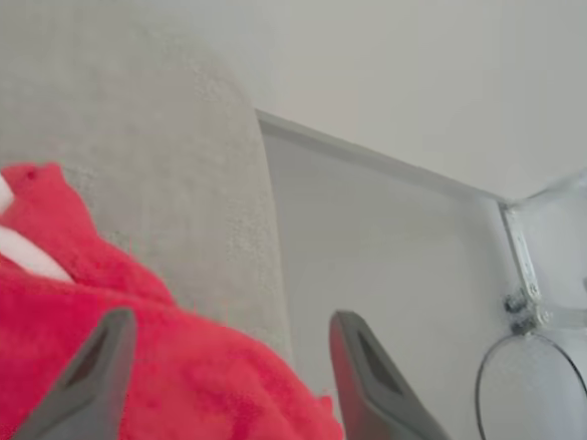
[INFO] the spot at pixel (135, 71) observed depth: 11.7 inches
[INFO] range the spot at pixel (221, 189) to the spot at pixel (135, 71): 3.6 inches
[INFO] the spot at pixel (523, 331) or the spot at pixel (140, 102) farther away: the spot at pixel (523, 331)
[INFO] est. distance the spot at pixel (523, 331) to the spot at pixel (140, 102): 37.7 inches
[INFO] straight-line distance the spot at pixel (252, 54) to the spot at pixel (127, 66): 14.5 inches
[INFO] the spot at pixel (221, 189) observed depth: 11.6 inches
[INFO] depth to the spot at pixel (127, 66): 11.6 inches
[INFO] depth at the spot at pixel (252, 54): 25.2 inches
